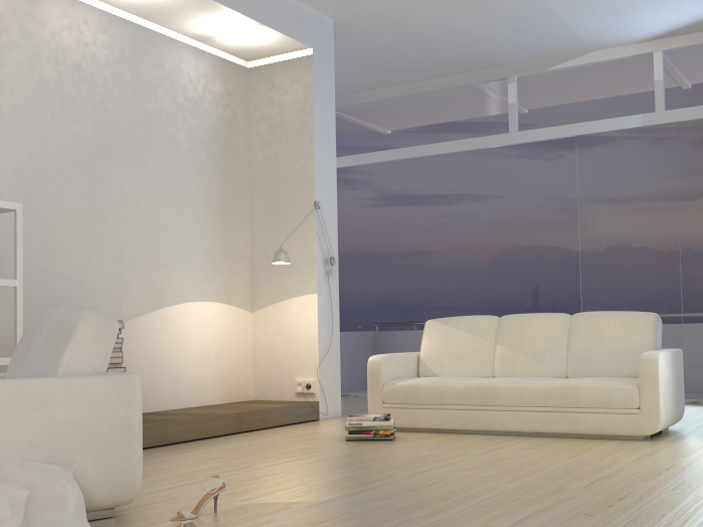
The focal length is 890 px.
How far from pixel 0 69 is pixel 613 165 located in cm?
584

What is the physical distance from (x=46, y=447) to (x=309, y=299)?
447 cm

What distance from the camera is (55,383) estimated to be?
11.1ft

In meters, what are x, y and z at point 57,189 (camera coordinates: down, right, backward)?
(-0.51, -2.04, -6.28)

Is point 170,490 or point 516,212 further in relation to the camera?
point 516,212

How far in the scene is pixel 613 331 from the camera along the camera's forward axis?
6.38 m

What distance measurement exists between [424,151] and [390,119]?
1559 millimetres

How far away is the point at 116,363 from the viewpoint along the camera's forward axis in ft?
19.8

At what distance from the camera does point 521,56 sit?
9312 mm

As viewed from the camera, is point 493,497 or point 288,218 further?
point 288,218

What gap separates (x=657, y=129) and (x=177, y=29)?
185 inches

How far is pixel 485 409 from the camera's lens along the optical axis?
6.20 meters

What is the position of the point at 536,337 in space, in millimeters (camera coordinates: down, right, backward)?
(557, 1393, -6665)

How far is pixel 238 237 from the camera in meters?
7.95

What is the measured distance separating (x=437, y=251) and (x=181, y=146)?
762 centimetres

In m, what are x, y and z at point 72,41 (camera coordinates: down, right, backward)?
(-1.58, -1.99, -6.49)

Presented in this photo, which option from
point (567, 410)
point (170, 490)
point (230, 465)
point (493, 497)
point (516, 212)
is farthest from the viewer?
point (516, 212)

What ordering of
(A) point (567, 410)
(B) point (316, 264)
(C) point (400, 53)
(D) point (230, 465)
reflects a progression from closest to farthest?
(D) point (230, 465) → (A) point (567, 410) → (B) point (316, 264) → (C) point (400, 53)

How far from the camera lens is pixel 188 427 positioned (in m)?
6.21

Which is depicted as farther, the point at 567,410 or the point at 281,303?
the point at 281,303

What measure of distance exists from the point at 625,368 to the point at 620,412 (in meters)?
0.61

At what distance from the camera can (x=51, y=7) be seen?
6344mm

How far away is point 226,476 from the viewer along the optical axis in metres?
4.61
